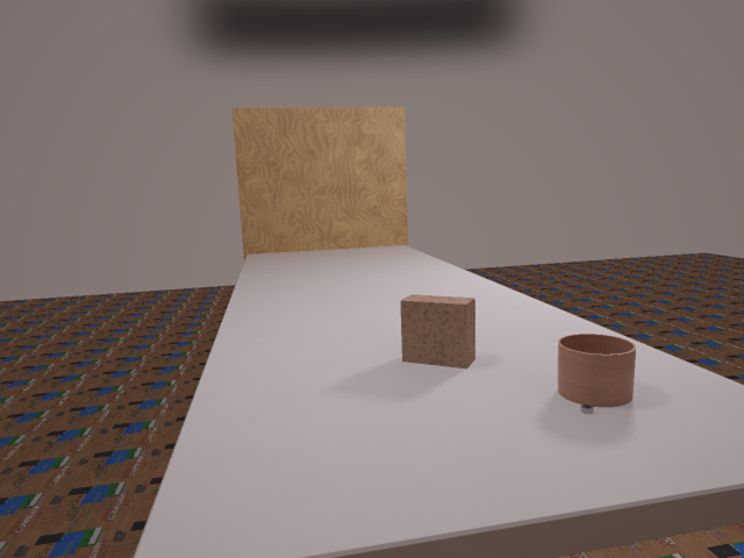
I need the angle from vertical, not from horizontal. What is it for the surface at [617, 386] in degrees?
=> 1 degree
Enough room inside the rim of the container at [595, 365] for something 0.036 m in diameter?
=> Yes
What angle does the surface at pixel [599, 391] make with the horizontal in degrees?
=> 89 degrees
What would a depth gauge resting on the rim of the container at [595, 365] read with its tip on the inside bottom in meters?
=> 0.043 m
